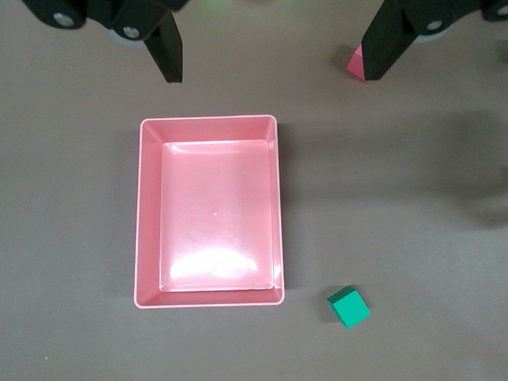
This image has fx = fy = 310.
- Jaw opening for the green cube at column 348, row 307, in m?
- 0.054 m
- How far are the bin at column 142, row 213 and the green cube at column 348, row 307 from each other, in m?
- 0.393 m
